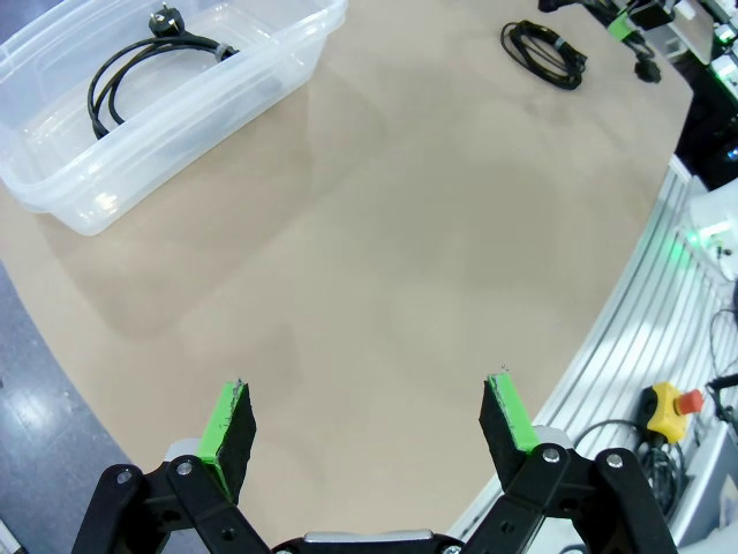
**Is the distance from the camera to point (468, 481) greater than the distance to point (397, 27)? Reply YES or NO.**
NO.

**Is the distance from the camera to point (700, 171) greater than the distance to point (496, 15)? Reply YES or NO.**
YES.

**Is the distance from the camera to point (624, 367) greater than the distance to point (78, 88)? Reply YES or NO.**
YES.

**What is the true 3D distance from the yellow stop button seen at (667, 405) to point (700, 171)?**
~2.391m.

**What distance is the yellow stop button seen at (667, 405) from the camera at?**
~0.506m.

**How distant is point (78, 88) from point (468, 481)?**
~0.553m.

